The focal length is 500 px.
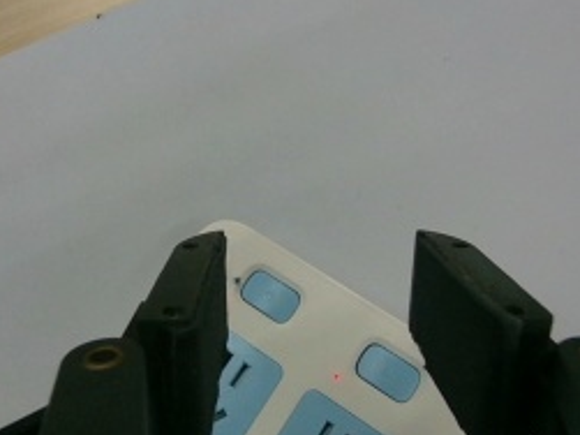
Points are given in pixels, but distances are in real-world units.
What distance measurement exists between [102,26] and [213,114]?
7.7 centimetres

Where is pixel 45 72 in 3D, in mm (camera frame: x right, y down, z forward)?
(-114, -67, 232)

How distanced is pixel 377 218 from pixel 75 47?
163mm

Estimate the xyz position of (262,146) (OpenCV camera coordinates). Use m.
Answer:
(-0.012, -0.029, 0.211)

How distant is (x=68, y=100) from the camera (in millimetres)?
225

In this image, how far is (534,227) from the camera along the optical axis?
19.2 centimetres

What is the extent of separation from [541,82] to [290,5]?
4.60 inches

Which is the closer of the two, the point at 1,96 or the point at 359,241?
the point at 359,241

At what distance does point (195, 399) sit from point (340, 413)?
0.266ft

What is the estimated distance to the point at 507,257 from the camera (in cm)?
18.8

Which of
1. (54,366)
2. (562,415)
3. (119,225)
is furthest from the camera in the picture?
(119,225)

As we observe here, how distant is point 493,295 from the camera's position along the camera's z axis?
0.078 m

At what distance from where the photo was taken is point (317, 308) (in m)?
0.154

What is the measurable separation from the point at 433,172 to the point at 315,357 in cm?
9.4

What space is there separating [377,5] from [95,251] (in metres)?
0.166

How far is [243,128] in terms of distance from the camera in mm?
215

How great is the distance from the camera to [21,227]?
0.665 feet

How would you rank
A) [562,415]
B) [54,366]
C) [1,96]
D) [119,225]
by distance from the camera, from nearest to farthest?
[562,415]
[54,366]
[119,225]
[1,96]

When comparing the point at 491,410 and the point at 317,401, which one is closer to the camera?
the point at 491,410

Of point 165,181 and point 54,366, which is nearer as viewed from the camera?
point 54,366

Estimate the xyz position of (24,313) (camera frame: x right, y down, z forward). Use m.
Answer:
(-0.103, 0.037, 0.189)

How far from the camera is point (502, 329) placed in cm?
7.2

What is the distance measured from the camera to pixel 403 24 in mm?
231
